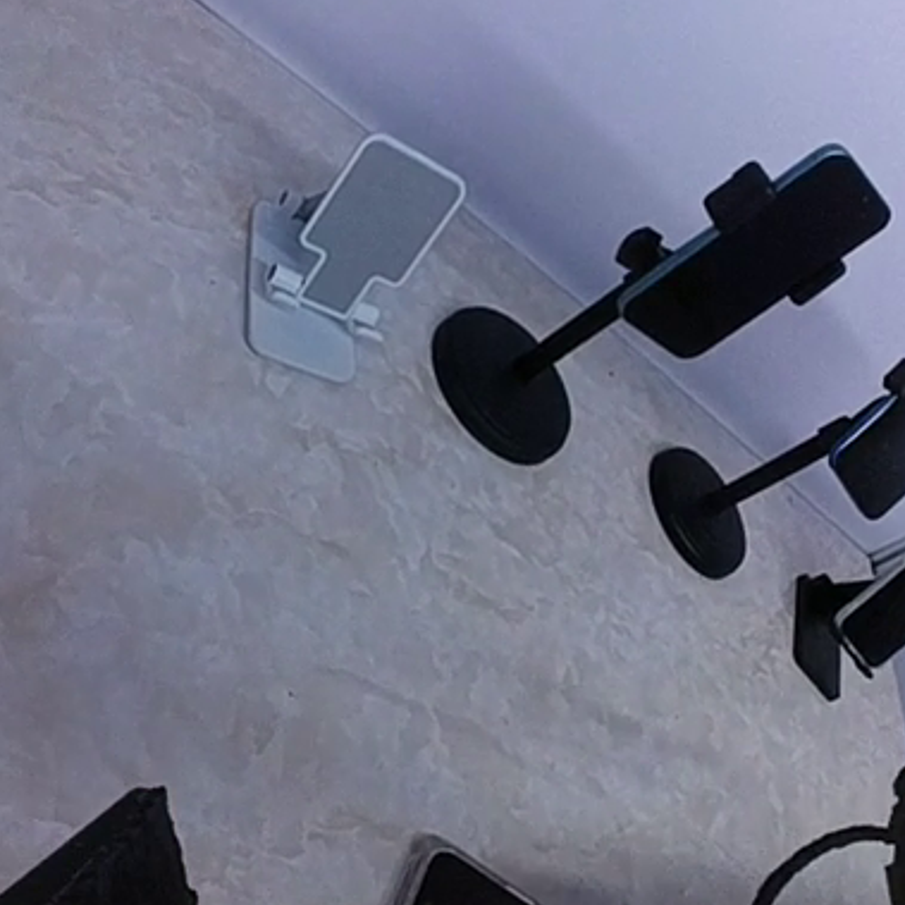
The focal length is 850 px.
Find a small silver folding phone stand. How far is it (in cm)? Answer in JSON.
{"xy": [325, 247], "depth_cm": 40.5}
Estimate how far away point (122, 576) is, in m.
0.299
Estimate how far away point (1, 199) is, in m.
0.330
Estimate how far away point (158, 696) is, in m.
0.285
